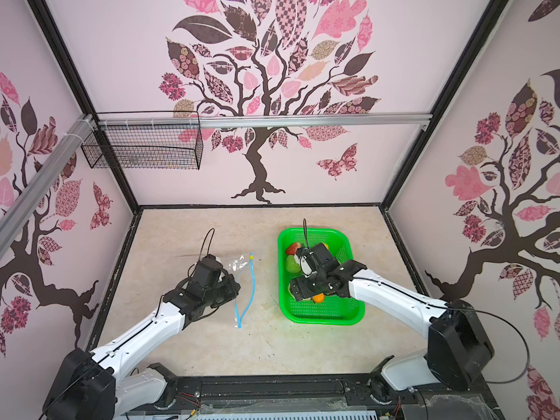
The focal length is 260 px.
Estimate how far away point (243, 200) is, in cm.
125.6
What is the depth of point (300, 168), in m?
1.143
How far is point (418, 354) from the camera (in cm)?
54.0
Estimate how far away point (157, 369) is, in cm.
66.2
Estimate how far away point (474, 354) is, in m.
0.445
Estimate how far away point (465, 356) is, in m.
0.431
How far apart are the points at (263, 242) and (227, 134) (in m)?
0.454
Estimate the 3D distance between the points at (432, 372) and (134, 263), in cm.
98.3
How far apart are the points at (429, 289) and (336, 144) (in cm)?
66.4
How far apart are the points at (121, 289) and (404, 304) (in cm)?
91.5
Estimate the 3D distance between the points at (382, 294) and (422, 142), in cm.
74.9
